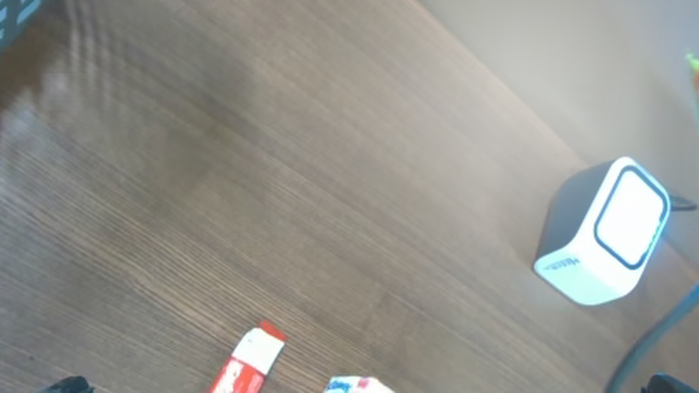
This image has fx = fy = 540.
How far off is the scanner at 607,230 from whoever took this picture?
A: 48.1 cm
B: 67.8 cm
A
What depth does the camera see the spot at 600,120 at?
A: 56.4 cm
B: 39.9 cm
A
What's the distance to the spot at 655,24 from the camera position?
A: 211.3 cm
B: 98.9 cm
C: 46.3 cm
C
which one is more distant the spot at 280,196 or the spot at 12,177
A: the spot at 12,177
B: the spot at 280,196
B
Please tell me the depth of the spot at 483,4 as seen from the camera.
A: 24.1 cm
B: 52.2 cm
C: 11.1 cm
B
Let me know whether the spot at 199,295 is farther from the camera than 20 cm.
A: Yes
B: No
A
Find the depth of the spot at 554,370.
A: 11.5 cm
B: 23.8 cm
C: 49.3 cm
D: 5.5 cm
C
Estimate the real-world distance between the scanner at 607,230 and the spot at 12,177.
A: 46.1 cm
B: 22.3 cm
A
